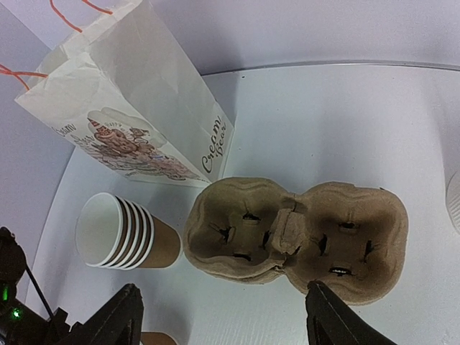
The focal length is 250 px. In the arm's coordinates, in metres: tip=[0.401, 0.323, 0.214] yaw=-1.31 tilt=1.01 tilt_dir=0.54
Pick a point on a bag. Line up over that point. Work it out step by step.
Bag: at (122, 93)
Spot straight below the gripper: (296, 292)
Gap right in the image ≈ -0.099 m
Gap up in the image ≈ 0.163 m
Image right, in the arm's axes = (cos(yaw), sin(yaw)) = (cos(-1.31), sin(-1.31)) = (0.258, -0.966)
Image up, in the arm's axes = (-sin(yaw), cos(yaw)) = (0.966, 0.258)
Move = gap right · image right + gap up · image up = -0.099 · (0.258, -0.966) + 0.163 · (0.966, 0.258) = (0.132, 0.138) m
Target = tip + move = (0.401, 0.323) + (0.132, 0.138) = (0.533, 0.461) m
Distance to move = √(0.132² + 0.138²) = 0.191 m
Lined up to begin with (within 0.02 m)? 0.191 ≥ 0.02, so no
